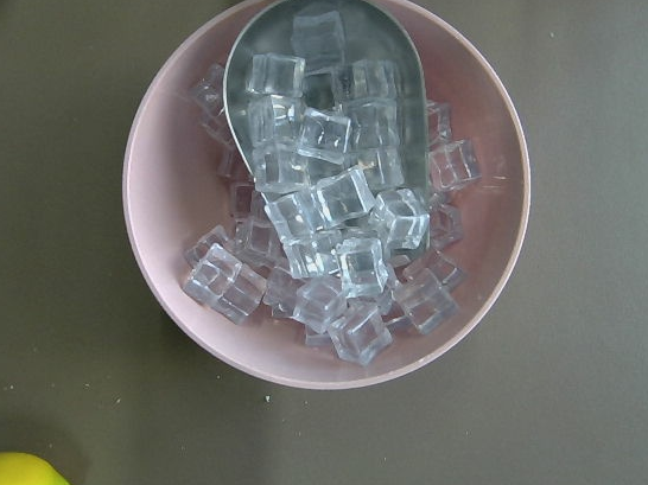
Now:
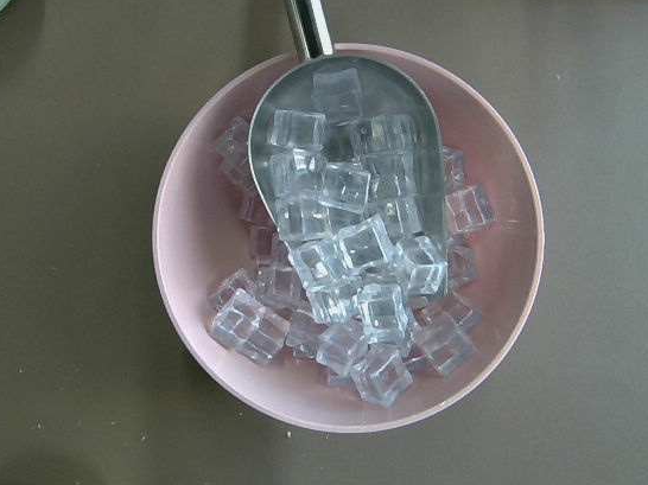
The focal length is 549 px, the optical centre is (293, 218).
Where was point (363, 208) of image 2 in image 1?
[344, 157]
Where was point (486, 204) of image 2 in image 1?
[473, 161]
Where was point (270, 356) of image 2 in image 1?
[246, 314]
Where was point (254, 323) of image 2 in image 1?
[230, 278]
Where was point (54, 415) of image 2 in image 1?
[27, 376]
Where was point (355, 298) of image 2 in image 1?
[333, 252]
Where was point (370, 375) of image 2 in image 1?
[348, 331]
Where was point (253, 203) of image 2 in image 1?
[232, 158]
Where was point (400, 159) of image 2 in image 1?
[383, 108]
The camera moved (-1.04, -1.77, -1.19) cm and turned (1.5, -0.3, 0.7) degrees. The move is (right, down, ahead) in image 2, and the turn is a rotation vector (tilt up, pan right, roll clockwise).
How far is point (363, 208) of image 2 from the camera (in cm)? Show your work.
Same point in image 1: (344, 157)
Lens distortion: small
Corrected for the turn = (344, 157) rotated by (-1.5, 0.3, -0.7) degrees = (346, 171)
Shift in y = 171 - 208 = -37 px
Pixels from centre = 171 - 218 = -47 px
Depth = (focal length * move down - pixels from centre * move ahead) / shift = (549 * (-1.77) - (-47) * (-1.19)) / (-37) = (-971.73 - 55.93) / (-37) = -1027.66 / (-37) = 27.8 cm
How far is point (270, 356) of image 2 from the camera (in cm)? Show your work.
Same point in image 1: (246, 314)
Lens distortion: small
Corrected for the turn = (246, 314) rotated by (-1.5, 0.3, -0.7) degrees = (250, 329)
Shift in y = 329 - 356 = -27 px
Pixels from centre = 329 - 218 = 111 px
Depth = (focal length * move down - pixels from centre * move ahead) / shift = (549 * (-1.77) - 111 * (-1.19)) / (-27) = (-971.73 - (-132.09)) / (-27) = -839.64 / (-27) = 31.1 cm
